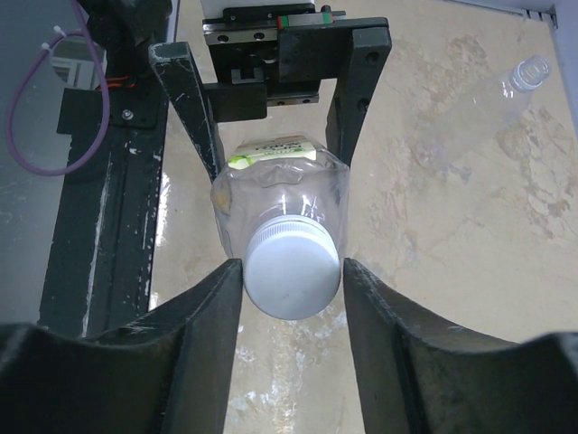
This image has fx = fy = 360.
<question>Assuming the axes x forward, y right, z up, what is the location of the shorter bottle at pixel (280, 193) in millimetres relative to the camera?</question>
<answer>(179, -8, 14)</answer>
